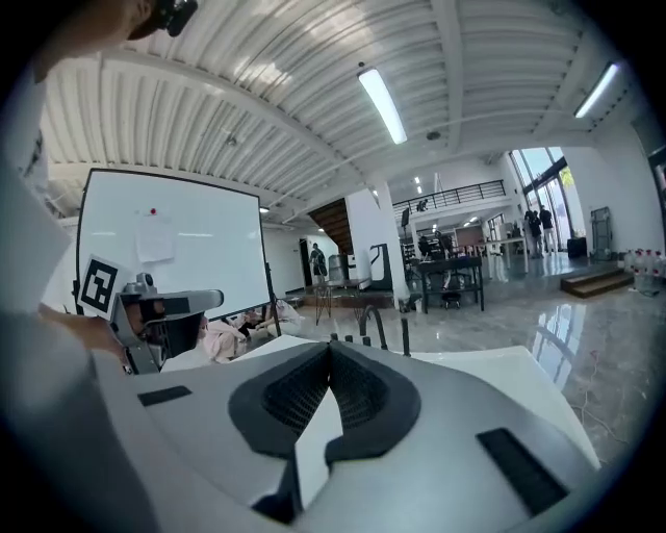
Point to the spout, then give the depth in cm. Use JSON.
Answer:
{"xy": [380, 327], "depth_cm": 73.6}

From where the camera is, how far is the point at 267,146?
6.367ft

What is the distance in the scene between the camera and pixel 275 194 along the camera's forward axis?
11.116 feet

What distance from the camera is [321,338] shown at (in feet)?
7.455

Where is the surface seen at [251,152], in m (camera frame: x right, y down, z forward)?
(-1.208, -1.681, 1.977)

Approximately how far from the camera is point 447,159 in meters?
2.258

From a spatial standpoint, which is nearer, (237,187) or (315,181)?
(237,187)

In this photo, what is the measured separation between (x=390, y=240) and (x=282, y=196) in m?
2.470

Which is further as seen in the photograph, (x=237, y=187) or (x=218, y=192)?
(x=237, y=187)

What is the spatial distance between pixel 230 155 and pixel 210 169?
496mm

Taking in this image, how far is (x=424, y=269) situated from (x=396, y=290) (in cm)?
72.9

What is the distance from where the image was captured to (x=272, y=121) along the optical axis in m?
1.349

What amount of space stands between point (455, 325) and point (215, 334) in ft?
10.621

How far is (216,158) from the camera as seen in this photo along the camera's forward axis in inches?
73.03

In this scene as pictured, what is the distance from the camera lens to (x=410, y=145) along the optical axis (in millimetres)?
2240

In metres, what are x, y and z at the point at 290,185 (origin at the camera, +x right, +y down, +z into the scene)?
(-0.880, -1.704, 3.250)

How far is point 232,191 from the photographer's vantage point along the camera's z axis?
103.4 centimetres

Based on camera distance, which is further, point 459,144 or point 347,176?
point 347,176
